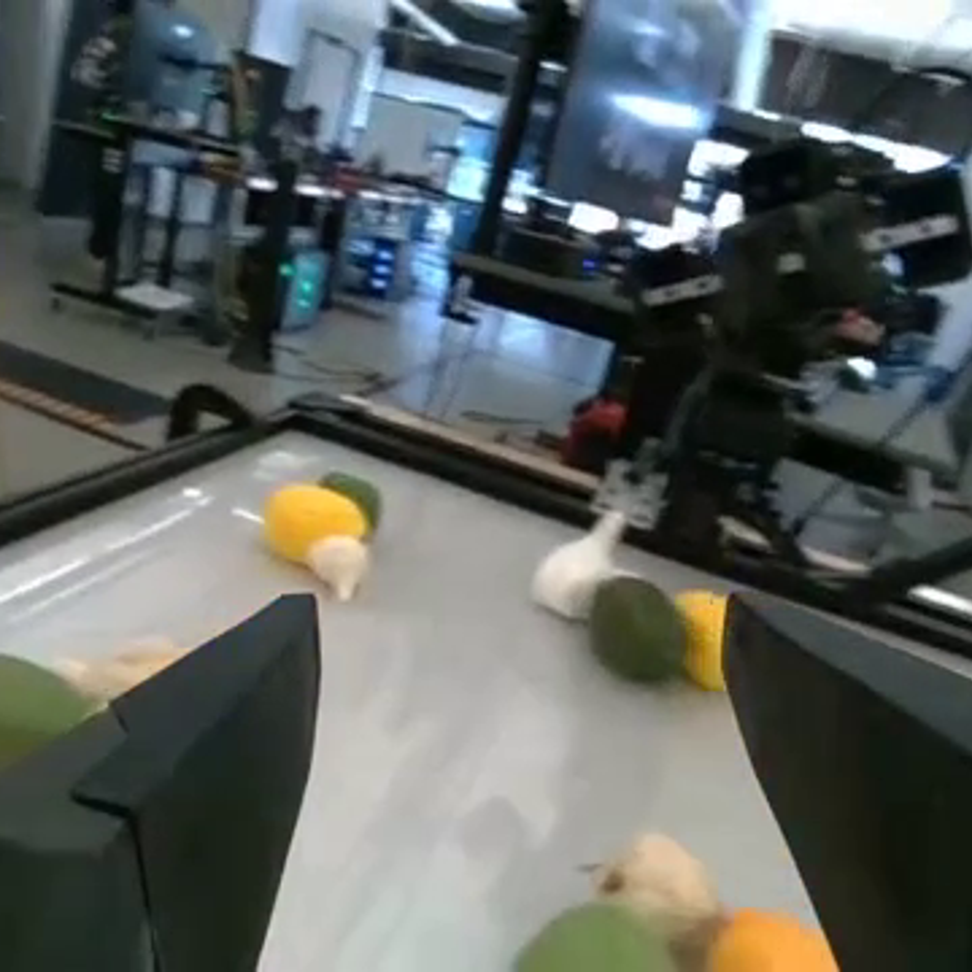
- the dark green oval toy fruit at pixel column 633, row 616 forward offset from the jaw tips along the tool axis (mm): 355
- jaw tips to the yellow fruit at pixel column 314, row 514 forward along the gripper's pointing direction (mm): 405
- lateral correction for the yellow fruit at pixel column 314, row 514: left
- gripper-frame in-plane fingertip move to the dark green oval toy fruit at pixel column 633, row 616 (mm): 100 right, 183 down
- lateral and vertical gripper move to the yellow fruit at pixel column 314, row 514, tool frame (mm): 88 left, 140 down
